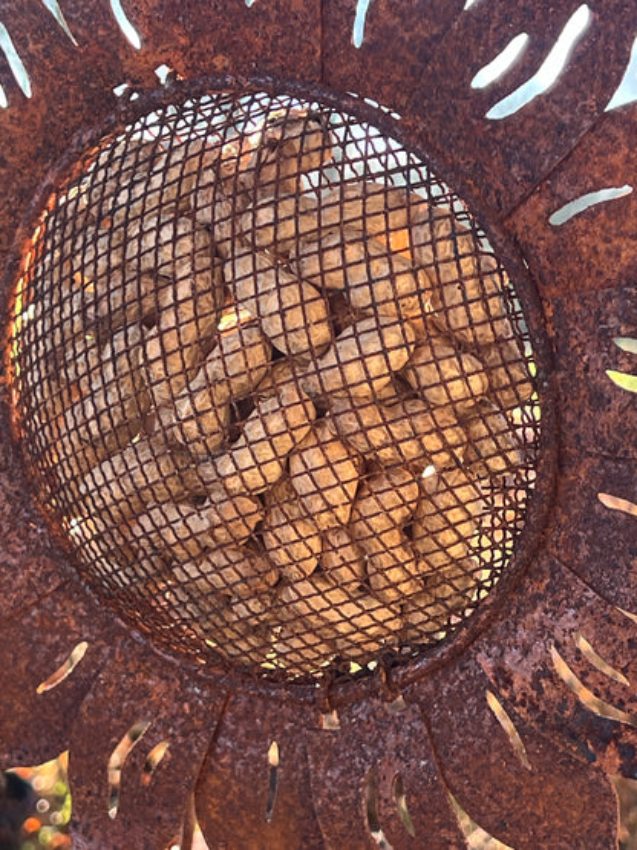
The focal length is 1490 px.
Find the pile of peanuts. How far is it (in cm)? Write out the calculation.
Location: (271, 392)
Edges: (143, 140), (395, 645)
Size in the image = sqrt((395 - 143)**2 + (645 - 140)**2) = 564 px
Physical size ~ 16.7 cm
Depth = focal length * physical size / size in the image = 1490 * 16.7 / 564 = 44.1 cm
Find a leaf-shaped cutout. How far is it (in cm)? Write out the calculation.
Location: (545, 68)
Edges: (499, 120), (590, 9)
Size in the image = sqrt((590 - 499)**2 + (120 - 9)**2) = 144 px
Physical size ~ 3.8 cm
Depth = focal length * physical size / size in the image = 1490 * 3.8 / 144 = 39.3 cm
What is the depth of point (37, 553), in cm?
47.9
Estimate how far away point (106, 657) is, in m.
0.471
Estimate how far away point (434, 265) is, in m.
0.408
